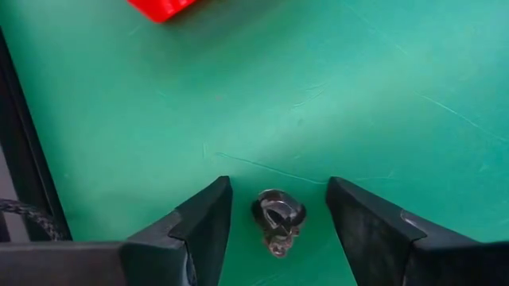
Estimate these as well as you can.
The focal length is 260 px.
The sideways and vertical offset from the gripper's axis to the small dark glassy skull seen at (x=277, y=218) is 0.2 cm left and 0.6 cm down.
